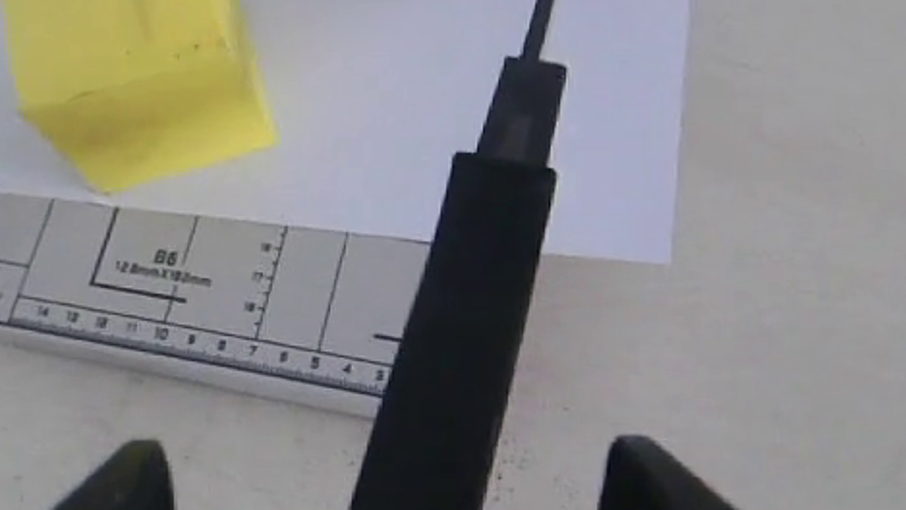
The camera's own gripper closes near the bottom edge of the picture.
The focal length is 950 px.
- Along the direction of approach, how far does the grey cutter board at (68, 263) lie ahead of the tips? No need to be exact. Use a full sentence.
- The remaining forward travel before the fingers are even with the grey cutter board at (68, 263) is 18 cm.
- Is the grey cutter board at (68, 263) positioned to the left or right of the gripper in this frame? Use a full sentence.
- Measured against the claw, the grey cutter board at (68, 263) lies left.
